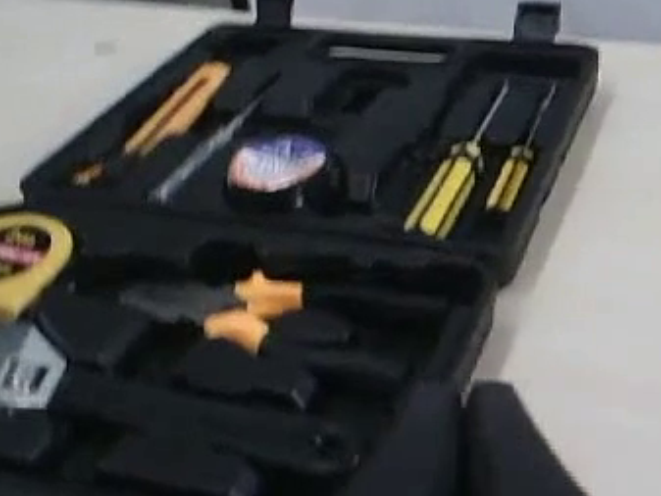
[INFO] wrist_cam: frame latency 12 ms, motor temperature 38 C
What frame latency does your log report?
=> The log reports a frame latency of 12 ms.
Camera distance of pixel (x=316, y=208)? Tell me briefly.
=> Maybe 481 millimetres.
How far is pixel (x=232, y=314) from where the picture was taken? Tell me briefly.
=> Pixel (x=232, y=314) sits about 421 millimetres away.
Pixel (x=581, y=314) closer than the toolbox at (x=561, y=140)?
=> yes
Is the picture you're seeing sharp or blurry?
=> Blurry and low-resolution
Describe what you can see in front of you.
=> An open black tool case lies on a pale surface, holding two yellow-and-black screwdrivers, an orange-handled cutter, a roll of tape and other tools, with a yellow tape measure at the left and dark gripper fingers at the bottom.
Pixel (x=40, y=422): less than 180 millimetres from camera?
=> no
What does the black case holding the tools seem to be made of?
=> Molded plastic
